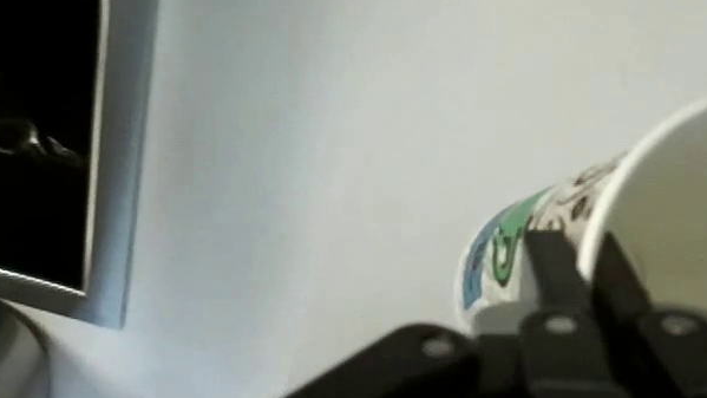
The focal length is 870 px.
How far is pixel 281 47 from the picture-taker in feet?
0.99

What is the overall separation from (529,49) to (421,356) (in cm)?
18.9

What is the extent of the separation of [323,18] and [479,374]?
0.19 metres

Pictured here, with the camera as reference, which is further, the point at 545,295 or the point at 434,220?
the point at 434,220

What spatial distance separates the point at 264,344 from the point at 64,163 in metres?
0.12

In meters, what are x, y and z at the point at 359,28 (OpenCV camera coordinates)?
(0.002, -0.057, 0.292)

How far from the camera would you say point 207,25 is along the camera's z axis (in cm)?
30.4

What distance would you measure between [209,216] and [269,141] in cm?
4.9

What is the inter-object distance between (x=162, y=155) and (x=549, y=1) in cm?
16.0

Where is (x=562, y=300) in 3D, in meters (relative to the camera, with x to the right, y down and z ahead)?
(0.033, 0.016, 0.136)

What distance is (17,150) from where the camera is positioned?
360mm

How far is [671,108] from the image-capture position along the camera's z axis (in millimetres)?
288

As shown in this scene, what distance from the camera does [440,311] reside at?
365 mm

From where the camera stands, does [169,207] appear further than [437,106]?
Yes

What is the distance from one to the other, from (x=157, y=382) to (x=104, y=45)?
185mm

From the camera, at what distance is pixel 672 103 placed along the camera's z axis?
28.6 centimetres

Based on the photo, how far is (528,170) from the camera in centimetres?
31.4

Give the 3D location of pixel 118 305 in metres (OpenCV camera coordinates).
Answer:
(-0.105, 0.048, 0.398)

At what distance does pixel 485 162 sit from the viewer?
1.035ft

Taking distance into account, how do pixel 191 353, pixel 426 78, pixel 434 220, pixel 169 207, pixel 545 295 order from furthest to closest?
1. pixel 191 353
2. pixel 169 207
3. pixel 434 220
4. pixel 426 78
5. pixel 545 295

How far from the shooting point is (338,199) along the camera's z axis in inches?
13.34

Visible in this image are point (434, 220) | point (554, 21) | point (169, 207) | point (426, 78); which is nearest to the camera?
point (554, 21)

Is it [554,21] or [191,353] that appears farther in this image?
[191,353]
